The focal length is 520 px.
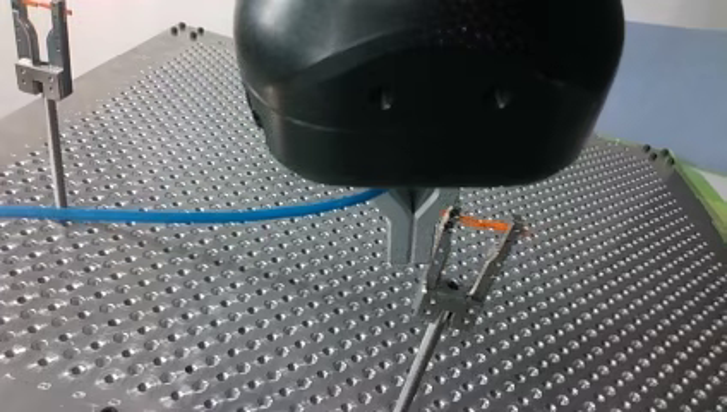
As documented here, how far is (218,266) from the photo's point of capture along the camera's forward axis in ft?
1.331

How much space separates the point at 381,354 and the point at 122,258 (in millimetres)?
205

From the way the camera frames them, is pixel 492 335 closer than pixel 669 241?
Yes

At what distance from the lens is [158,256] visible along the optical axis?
0.401 metres

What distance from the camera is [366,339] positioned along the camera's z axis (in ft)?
1.245

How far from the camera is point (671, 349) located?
44.5cm

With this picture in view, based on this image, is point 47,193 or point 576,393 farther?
point 47,193

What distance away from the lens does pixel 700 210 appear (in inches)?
27.35

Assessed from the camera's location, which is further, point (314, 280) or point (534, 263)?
point (534, 263)

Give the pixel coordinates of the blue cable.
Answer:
[172, 213]

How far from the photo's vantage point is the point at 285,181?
52.9 centimetres

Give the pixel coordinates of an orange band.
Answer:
[489,225]

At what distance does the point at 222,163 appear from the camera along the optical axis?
530 mm

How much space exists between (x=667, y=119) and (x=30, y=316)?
1.012 m

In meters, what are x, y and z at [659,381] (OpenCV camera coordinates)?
(0.227, 0.125, 0.410)

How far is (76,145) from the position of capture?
499 millimetres

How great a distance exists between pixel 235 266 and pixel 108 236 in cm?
10.1

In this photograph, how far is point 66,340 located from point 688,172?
845 mm

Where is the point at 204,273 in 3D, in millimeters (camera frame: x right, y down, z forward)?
(-125, 39, 397)
